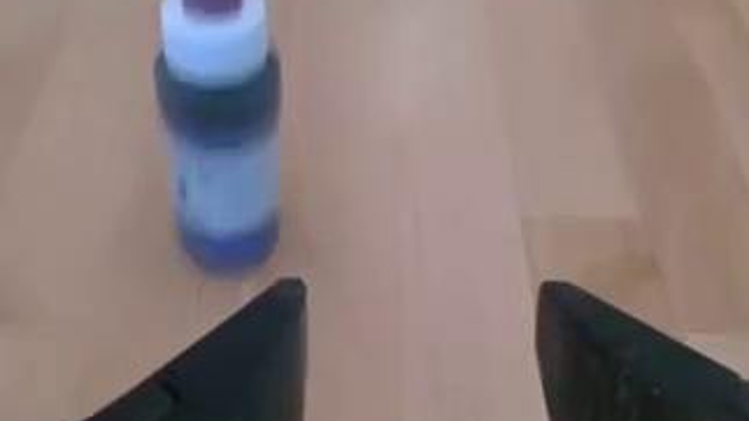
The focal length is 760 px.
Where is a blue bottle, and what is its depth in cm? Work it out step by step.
Position in the image: (217, 70)
Edge pixels: (159, 96), (277, 81)
Span in the image = √((277 - 159)² + (96 - 81)²) = 119 px
Actual span ≈ 3.1 cm
Depth = focal length · actual span / span in the image = 760 · 3.1 / 119 = 19.8 cm
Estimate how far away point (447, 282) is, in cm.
25.0
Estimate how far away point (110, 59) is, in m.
0.311
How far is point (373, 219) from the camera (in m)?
0.265
